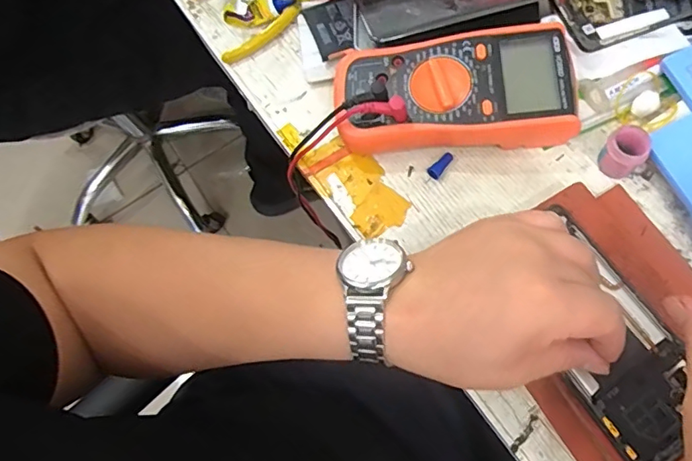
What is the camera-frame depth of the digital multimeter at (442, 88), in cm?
40.8
